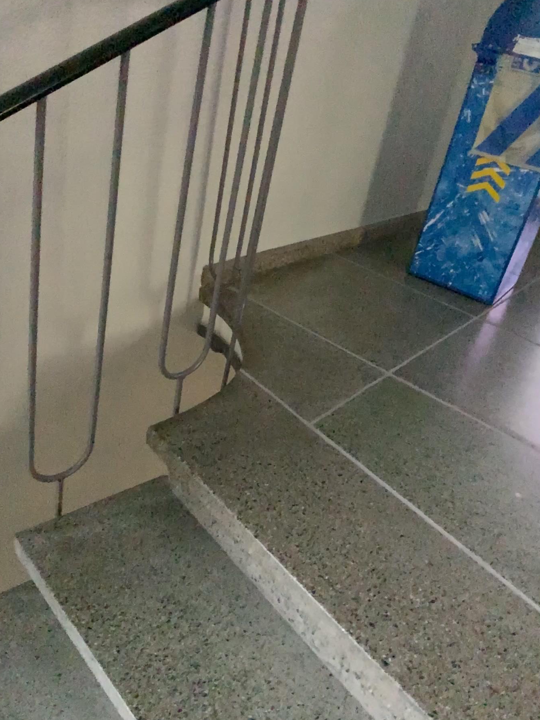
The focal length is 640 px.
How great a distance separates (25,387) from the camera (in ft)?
5.69

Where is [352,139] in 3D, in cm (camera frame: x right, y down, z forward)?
(32, -86, 248)

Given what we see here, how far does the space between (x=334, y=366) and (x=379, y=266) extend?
3.17 feet

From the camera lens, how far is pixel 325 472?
145 centimetres

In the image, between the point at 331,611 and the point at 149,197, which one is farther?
the point at 149,197

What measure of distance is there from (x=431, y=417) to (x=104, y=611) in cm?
96

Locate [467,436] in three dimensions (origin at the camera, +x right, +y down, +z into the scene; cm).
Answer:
(52, 20, 169)

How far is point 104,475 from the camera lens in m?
2.18

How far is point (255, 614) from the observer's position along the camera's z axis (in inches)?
50.7

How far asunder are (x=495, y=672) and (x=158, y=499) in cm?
79

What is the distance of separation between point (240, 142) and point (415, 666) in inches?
41.9

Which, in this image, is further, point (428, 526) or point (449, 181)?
point (449, 181)

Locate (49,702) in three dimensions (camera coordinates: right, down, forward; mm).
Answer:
(-417, 648, 1222)

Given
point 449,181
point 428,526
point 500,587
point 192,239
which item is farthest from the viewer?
point 449,181

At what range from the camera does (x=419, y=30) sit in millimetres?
2575

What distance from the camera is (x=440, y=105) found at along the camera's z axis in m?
2.93

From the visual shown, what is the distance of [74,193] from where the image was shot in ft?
5.31

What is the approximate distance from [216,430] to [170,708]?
0.59m

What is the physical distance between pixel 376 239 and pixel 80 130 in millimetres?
1711

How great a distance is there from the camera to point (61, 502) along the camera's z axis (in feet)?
6.92

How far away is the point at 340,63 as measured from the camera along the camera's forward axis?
223cm

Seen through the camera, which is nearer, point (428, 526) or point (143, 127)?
point (428, 526)

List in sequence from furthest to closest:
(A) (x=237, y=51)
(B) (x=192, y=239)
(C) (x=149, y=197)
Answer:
1. (B) (x=192, y=239)
2. (C) (x=149, y=197)
3. (A) (x=237, y=51)
